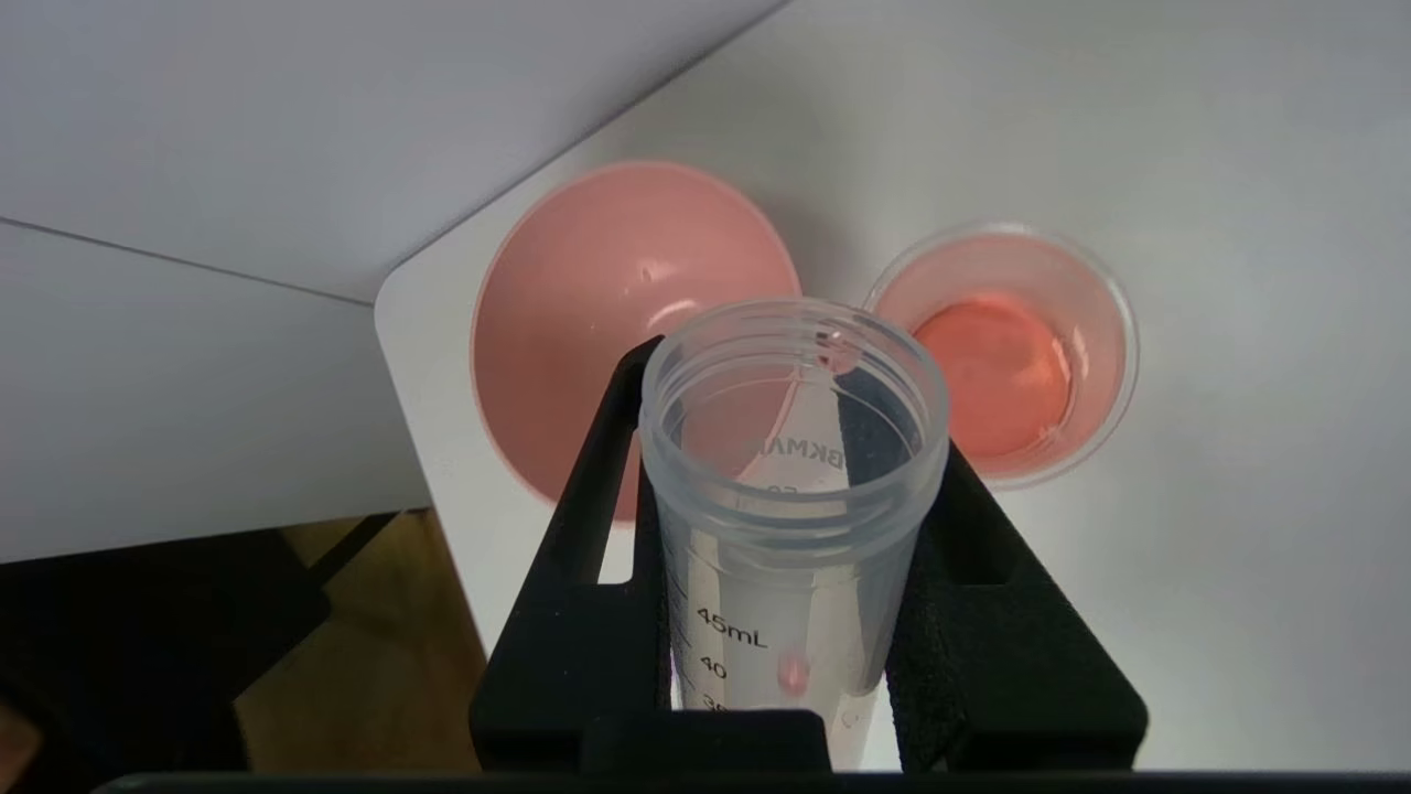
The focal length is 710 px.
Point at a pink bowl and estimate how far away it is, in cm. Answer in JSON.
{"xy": [644, 246], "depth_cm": 33.7}
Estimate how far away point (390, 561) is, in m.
1.288
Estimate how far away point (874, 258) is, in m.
0.331
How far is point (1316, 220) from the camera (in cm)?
27.4
